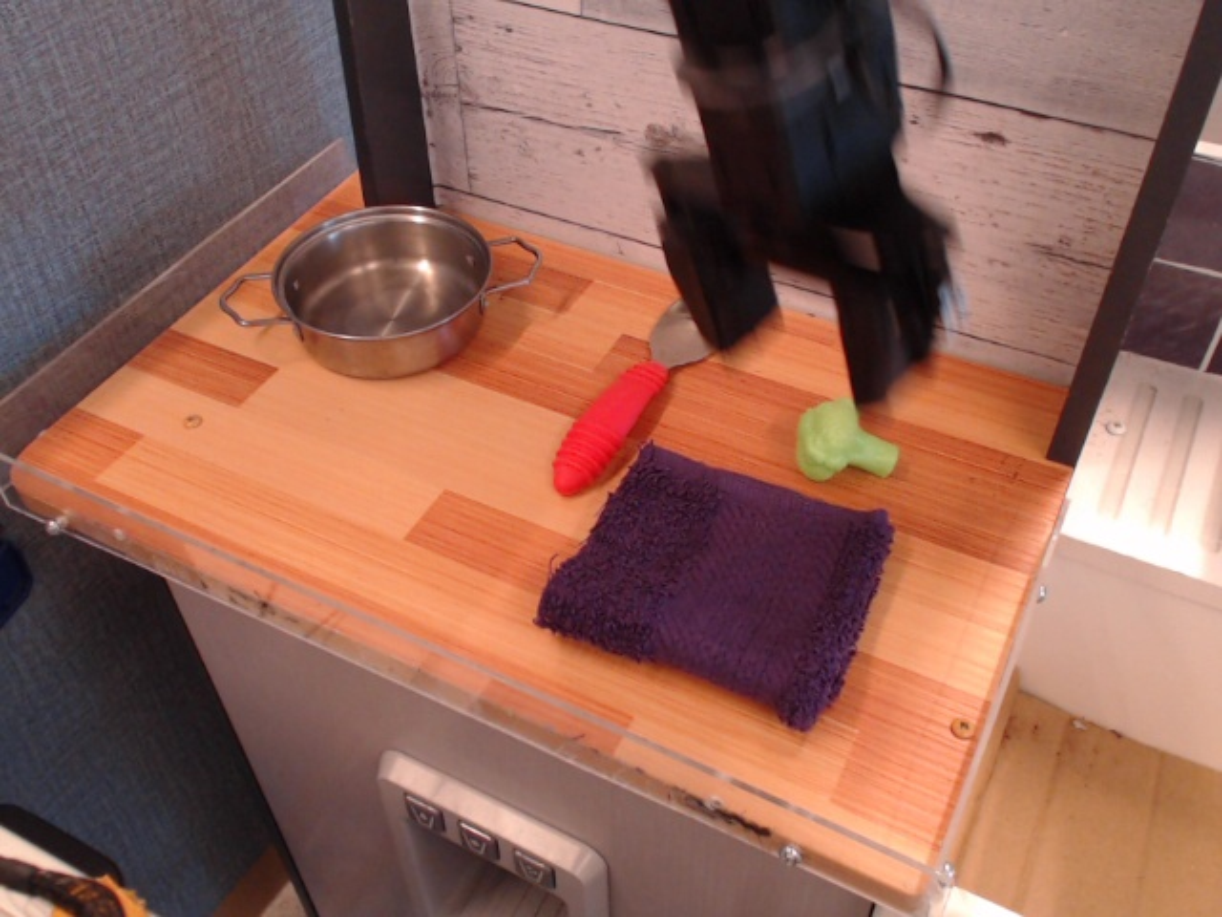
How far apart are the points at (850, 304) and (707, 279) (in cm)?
6.0
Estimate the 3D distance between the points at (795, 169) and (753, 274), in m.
0.077
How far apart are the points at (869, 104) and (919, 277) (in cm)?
5.1
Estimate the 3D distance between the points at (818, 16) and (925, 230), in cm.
6.0
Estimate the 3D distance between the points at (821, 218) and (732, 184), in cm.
2.6
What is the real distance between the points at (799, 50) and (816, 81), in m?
0.009
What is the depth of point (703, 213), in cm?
35.4
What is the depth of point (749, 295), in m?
0.381
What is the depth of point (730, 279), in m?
0.370
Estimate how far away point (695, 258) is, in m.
0.353
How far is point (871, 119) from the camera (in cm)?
32.0
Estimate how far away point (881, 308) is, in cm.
30.9
